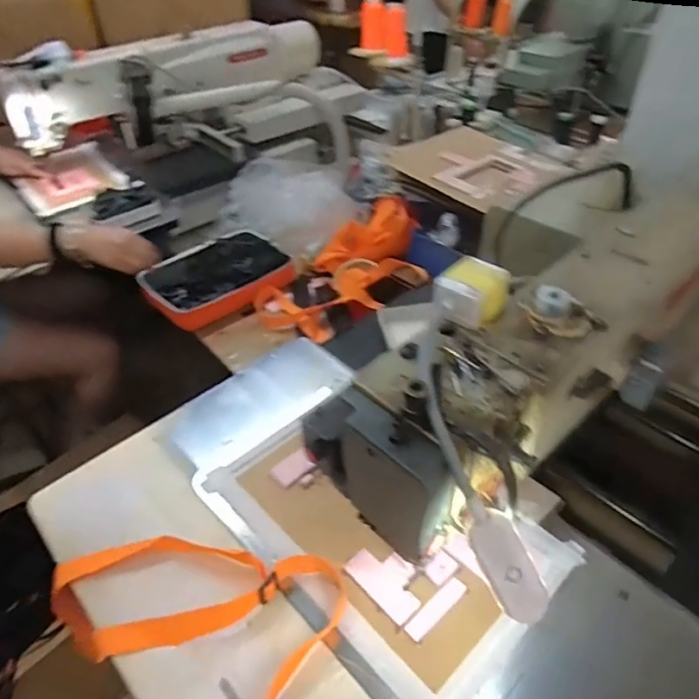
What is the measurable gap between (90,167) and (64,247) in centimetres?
59.2

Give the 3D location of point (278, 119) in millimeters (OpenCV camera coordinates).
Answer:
(-197, -637, 1514)

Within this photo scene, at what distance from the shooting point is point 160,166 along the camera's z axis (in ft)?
4.922

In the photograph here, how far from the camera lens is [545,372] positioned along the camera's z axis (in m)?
0.407

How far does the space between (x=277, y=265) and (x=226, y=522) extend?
1.933 ft

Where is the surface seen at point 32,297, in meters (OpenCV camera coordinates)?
(-0.765, -0.125, 1.314)

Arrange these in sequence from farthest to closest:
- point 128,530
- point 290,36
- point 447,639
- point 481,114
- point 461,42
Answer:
1. point 461,42
2. point 481,114
3. point 290,36
4. point 128,530
5. point 447,639

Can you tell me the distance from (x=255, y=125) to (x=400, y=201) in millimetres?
580

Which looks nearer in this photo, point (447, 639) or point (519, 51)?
point (447, 639)

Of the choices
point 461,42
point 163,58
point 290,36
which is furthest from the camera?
point 461,42

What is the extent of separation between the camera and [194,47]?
1.370m

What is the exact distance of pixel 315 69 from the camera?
5.387 ft

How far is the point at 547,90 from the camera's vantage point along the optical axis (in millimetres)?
1814

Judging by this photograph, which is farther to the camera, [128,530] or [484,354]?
[128,530]

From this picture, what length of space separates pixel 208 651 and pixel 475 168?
2.978 feet

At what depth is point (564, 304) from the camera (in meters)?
0.447

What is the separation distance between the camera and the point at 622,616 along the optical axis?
508mm

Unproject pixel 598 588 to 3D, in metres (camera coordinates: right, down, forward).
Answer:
(0.243, 0.234, 0.521)

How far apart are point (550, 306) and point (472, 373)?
0.107 m

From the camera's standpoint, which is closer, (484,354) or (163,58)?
(484,354)

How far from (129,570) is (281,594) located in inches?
6.42

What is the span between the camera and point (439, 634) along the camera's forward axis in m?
0.491

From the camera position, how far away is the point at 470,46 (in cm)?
221.6
